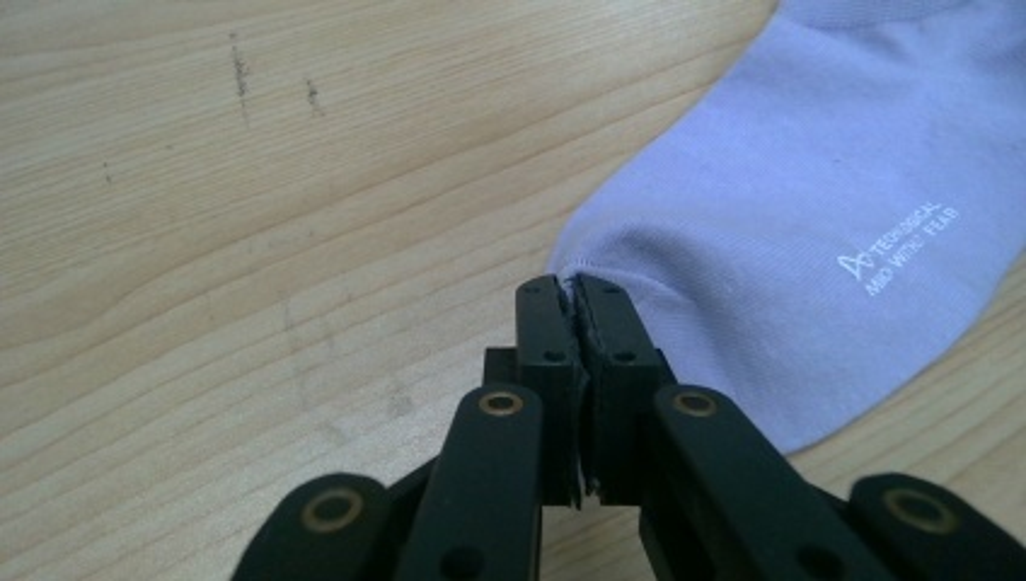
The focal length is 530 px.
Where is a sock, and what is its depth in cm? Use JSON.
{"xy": [807, 228], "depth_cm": 11.1}
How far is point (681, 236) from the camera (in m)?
0.105
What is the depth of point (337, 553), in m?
0.051
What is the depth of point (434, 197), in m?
0.143
